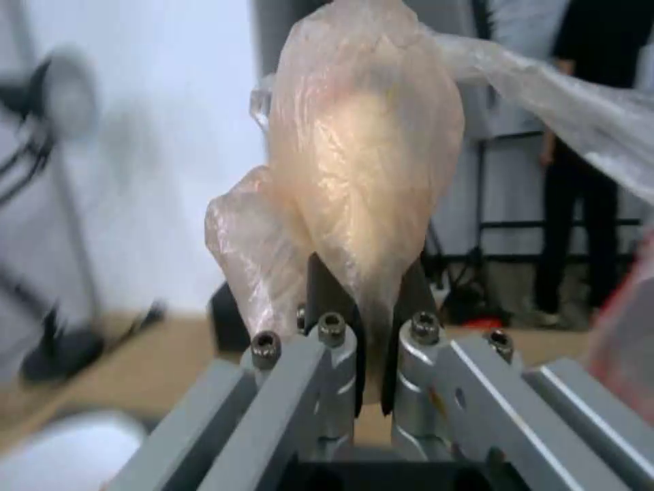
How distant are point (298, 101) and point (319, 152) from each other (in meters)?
0.02

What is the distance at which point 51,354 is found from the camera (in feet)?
2.26

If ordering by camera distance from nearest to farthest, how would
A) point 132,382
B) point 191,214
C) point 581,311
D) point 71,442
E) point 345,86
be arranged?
point 345,86 → point 71,442 → point 132,382 → point 191,214 → point 581,311

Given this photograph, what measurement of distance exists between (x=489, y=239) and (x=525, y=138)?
0.65 m

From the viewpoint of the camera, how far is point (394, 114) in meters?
0.11

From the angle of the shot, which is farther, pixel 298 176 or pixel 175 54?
pixel 175 54

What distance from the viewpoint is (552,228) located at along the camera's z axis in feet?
6.84

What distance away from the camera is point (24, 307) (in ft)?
2.20

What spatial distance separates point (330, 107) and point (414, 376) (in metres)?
0.07

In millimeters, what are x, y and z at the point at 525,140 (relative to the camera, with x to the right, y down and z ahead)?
(1506, -604, 2513)

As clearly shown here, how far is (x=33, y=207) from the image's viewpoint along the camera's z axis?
0.80 m

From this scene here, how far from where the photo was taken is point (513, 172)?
2.60 metres

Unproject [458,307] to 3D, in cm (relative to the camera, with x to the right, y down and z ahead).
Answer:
(81.2, 29.0, 205.7)

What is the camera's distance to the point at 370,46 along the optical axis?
11.6cm

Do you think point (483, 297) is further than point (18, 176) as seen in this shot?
Yes

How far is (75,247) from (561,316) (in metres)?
2.49

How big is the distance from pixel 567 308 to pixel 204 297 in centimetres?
230.0

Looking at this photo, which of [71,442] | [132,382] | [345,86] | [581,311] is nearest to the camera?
[345,86]

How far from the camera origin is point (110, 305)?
888 mm

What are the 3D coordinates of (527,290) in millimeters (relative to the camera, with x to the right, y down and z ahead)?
(1436, 241, 2374)

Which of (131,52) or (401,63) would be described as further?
(131,52)

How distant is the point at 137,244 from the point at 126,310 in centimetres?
15.8

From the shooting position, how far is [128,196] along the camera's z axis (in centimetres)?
78.2
